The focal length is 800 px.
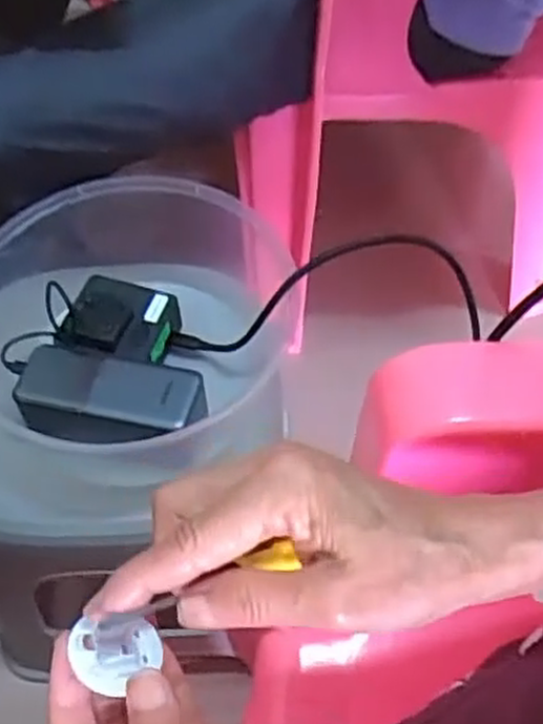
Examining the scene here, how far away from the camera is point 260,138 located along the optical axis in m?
0.807

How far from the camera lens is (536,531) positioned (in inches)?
10.81

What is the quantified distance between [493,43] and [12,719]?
80.1 centimetres

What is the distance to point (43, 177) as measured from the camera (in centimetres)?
69.4

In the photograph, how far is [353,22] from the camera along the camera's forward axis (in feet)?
2.312

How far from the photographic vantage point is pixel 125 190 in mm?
625

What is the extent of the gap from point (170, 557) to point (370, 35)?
0.582m

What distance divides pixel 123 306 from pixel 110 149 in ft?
0.525

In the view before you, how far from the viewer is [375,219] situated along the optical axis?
1.066m

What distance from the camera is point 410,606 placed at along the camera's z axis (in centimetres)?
25.4

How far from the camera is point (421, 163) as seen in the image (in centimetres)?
102.7

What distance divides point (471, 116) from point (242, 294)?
330 millimetres

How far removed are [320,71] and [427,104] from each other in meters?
0.128

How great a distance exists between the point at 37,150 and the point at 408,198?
0.526 metres

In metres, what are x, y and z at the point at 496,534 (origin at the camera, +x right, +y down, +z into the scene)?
(0.075, 0.059, 0.270)

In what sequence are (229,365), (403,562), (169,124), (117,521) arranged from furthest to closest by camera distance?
(169,124) → (229,365) → (117,521) → (403,562)

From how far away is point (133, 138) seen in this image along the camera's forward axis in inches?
27.46

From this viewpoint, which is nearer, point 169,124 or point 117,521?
point 117,521

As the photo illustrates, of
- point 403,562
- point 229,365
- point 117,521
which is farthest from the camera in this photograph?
point 229,365

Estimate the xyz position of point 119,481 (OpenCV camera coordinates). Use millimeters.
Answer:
(-111, 89, 568)

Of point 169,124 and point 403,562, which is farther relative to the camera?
point 169,124

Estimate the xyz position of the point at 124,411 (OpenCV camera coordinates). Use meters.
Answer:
(-0.102, 0.037, 0.549)
